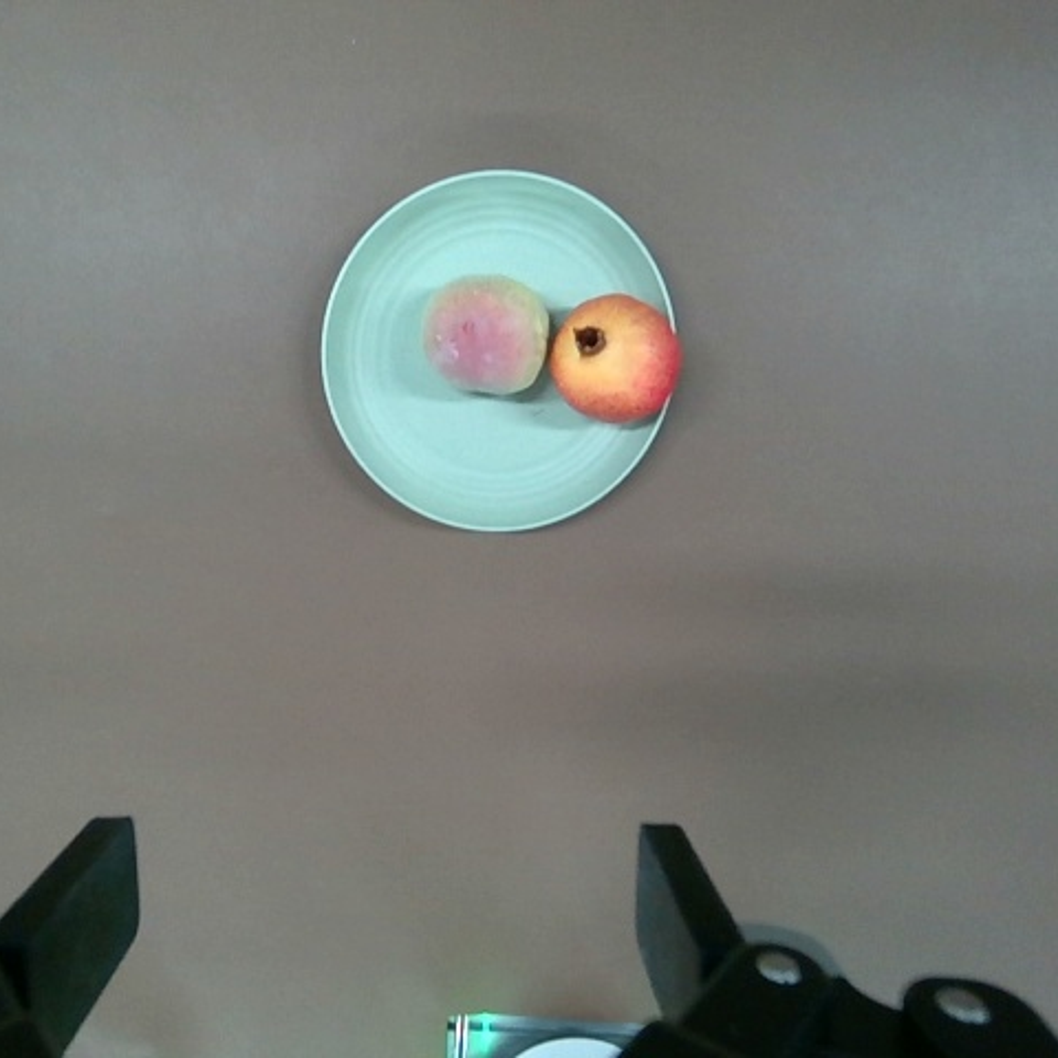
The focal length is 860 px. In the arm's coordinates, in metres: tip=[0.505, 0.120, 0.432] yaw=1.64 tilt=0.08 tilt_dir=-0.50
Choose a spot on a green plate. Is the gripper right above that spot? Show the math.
Green plate: at (492, 463)
Going straight down, the gripper lands at: (455, 507)
Error right in the picture ≈ 0.025 m
Error up in the picture ≈ 0.027 m
Picture right, in the arm's axes = (cos(yaw), sin(yaw)) = (cos(1.64), sin(1.64)) = (-0.069, 0.998)
Picture up, in the arm's axes = (-sin(yaw), cos(yaw)) = (-0.998, -0.069)
Move = error right · picture right + error up · picture up = 0.025 · (-0.069, 0.998) + 0.027 · (-0.998, -0.069) = (-0.029, 0.023) m
Target = tip + move = (0.505, 0.120) + (-0.029, 0.023) = (0.476, 0.143) m
Length of the move = √((-0.029)² + 0.023²) = 0.037 m
Lined up (within 0.02 m)? 0.037 ≥ 0.02, so no
